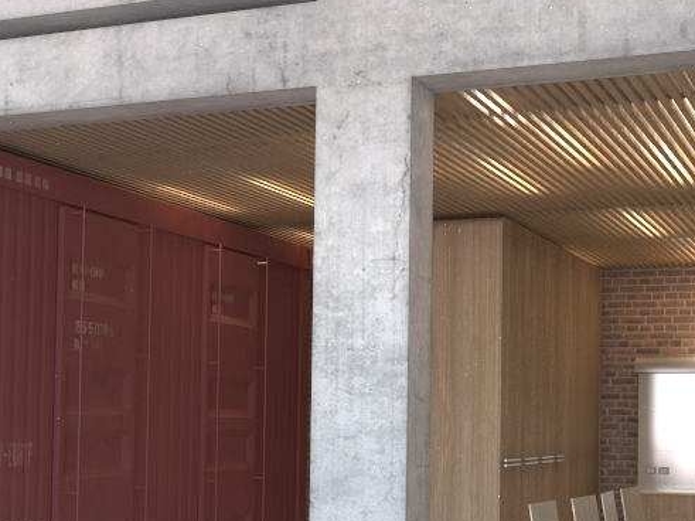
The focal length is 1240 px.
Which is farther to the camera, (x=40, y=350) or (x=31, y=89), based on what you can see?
(x=40, y=350)

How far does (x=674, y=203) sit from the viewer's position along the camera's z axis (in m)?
9.62

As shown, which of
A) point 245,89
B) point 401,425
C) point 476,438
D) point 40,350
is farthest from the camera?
point 476,438

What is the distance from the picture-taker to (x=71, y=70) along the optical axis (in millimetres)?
7171

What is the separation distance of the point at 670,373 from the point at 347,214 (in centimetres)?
750

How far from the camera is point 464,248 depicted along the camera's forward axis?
10.2m

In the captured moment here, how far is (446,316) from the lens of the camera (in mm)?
10215

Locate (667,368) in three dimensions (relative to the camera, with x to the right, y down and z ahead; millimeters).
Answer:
(3323, 1123, 12705)

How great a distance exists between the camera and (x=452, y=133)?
24.9ft

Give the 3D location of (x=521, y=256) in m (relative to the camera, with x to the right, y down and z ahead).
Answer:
(1.50, -0.03, 10.67)

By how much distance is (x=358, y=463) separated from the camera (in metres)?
6.16

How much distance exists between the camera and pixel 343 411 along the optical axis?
245 inches

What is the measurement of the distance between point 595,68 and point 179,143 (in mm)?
2970

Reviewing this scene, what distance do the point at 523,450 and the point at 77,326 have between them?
13.4ft

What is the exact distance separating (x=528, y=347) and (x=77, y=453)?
416cm

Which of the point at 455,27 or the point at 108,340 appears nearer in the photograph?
the point at 455,27

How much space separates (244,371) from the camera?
10678 mm

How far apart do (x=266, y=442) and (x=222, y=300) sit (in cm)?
147

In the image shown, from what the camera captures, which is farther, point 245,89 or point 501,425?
point 501,425

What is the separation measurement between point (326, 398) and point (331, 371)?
0.14 m

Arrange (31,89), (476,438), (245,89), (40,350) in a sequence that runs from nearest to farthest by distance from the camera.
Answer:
(245,89) < (31,89) < (40,350) < (476,438)

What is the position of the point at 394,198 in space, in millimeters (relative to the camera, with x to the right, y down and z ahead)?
(237, -303, 6265)

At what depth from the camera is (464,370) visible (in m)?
10.1
